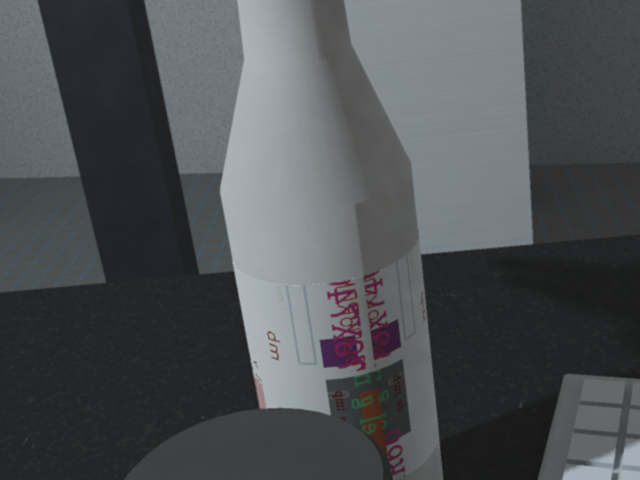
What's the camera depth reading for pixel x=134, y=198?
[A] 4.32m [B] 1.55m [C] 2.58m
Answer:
[B]
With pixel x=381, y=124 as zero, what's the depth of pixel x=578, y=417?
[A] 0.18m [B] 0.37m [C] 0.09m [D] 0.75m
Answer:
[C]
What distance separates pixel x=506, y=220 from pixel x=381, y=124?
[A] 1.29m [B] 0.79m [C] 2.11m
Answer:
[A]
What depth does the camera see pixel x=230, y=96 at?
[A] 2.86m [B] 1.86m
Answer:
[A]
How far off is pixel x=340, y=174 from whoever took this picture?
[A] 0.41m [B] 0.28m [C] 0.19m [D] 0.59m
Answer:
[B]
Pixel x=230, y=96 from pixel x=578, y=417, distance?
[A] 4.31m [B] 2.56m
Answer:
[B]
